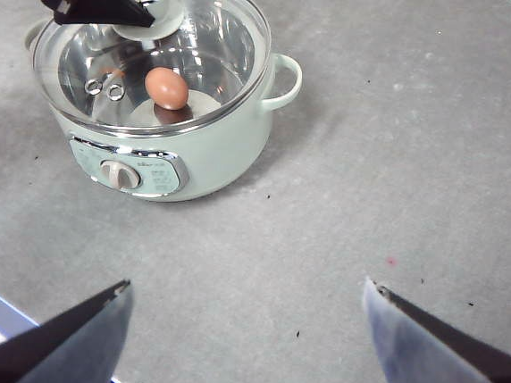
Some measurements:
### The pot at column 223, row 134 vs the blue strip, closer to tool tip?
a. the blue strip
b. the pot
b. the pot

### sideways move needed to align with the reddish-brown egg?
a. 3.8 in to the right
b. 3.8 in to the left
b. 3.8 in to the left

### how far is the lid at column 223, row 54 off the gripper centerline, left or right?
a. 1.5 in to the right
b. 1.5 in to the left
b. 1.5 in to the left

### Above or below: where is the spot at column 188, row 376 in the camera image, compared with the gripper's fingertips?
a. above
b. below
b. below

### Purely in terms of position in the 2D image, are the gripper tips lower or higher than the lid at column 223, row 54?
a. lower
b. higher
a. lower

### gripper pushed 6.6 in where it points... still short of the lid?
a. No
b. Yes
b. Yes

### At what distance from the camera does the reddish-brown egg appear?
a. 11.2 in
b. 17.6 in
b. 17.6 in

